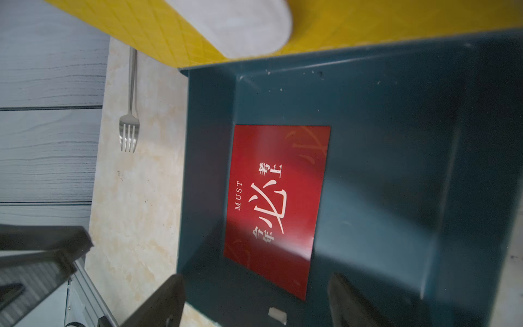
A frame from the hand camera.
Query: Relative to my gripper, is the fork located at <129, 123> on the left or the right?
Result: left
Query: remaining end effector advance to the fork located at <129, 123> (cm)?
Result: 25.4 centimeters
